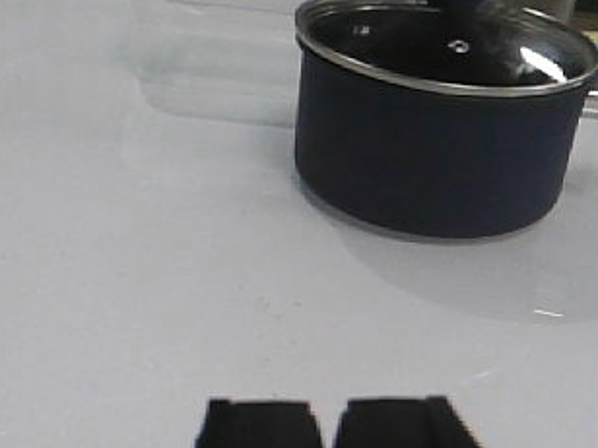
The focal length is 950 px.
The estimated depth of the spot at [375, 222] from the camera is 52.7 cm.
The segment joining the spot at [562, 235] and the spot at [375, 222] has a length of 10.9 cm.
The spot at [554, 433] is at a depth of 39.0 cm.
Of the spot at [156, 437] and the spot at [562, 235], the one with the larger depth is the spot at [562, 235].
